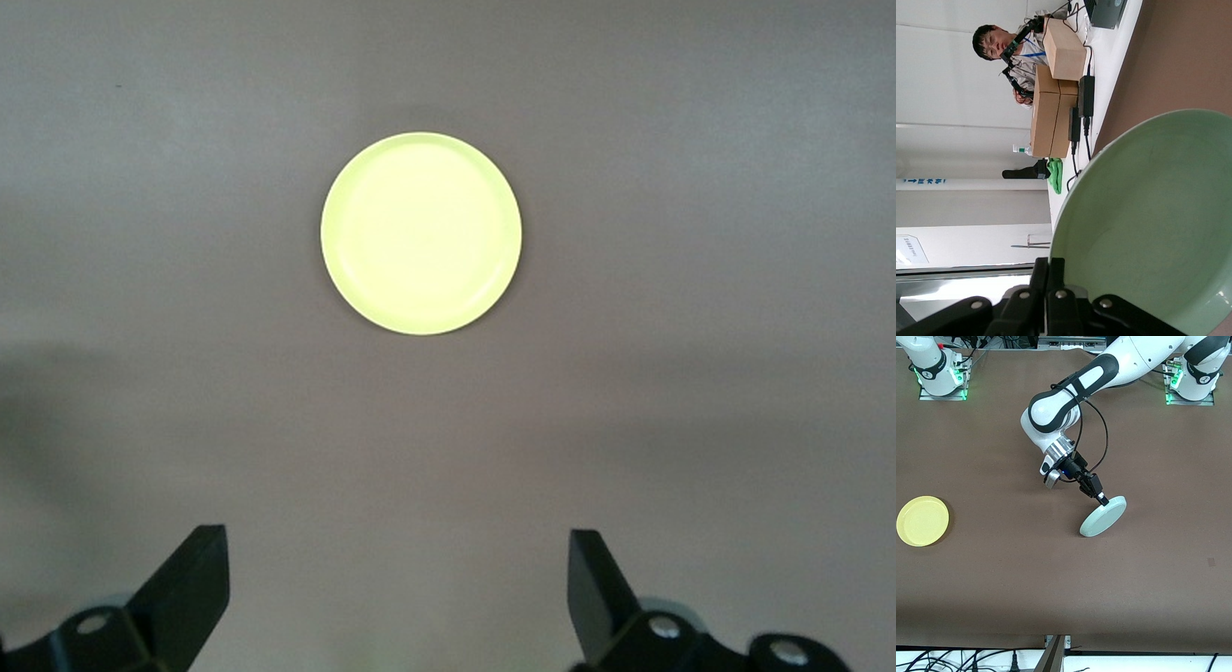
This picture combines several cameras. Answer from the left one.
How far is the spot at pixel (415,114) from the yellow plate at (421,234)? 4.3 inches
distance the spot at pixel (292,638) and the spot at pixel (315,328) 13.4 inches
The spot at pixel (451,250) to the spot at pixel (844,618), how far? 22.1 inches
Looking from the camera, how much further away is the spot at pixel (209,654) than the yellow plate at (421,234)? 3.3 inches
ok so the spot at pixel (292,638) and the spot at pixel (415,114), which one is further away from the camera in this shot The spot at pixel (292,638)
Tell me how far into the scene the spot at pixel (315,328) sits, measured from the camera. 22.2 inches
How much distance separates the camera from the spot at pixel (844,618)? 23.9 inches
